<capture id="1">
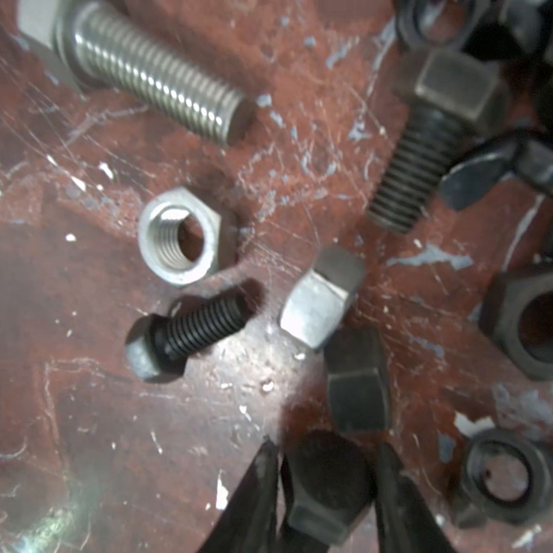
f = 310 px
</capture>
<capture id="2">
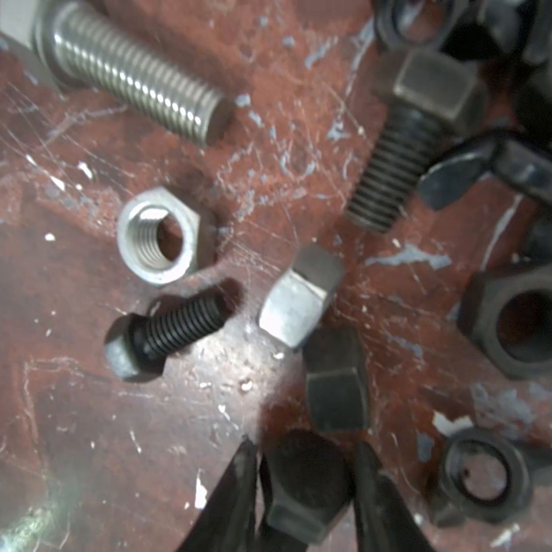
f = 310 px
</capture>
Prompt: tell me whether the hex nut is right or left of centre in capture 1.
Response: left

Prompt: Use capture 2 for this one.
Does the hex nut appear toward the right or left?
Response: left

